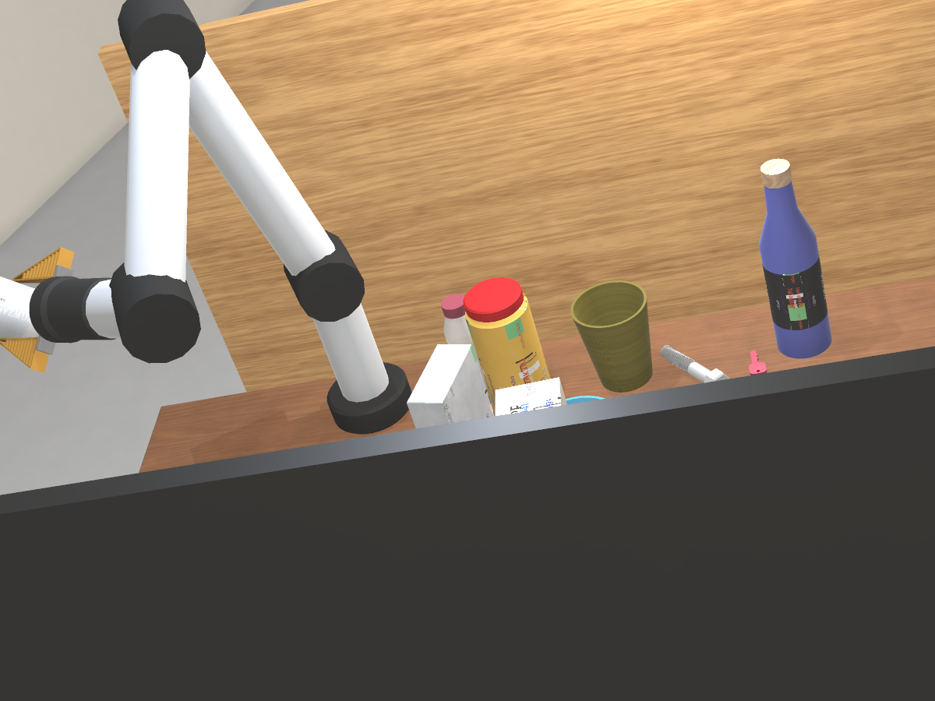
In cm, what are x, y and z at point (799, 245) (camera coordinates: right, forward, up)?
(34.7, 166.1, 10.9)

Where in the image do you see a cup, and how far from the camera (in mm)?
(619, 342), 1724 mm

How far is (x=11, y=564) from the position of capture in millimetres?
1081

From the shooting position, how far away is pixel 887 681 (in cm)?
109.6

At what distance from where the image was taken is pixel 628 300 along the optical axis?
5.826ft

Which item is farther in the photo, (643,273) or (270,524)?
(643,273)

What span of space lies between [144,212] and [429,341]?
81.7 centimetres

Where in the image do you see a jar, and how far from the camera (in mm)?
(504,334), 1726 mm

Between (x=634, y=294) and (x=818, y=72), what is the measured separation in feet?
1.39

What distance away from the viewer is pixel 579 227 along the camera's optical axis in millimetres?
2122

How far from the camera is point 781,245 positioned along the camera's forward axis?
1.66 m

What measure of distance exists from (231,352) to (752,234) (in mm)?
757

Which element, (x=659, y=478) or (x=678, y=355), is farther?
(x=678, y=355)

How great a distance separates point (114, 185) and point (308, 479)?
3.32m

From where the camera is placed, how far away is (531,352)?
1.76 metres

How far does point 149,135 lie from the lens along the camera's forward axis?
1.51m

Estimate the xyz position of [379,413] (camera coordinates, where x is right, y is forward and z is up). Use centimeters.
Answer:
(-10.1, 181.9, -7.2)

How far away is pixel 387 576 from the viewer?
3.495 feet

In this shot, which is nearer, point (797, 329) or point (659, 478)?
point (659, 478)
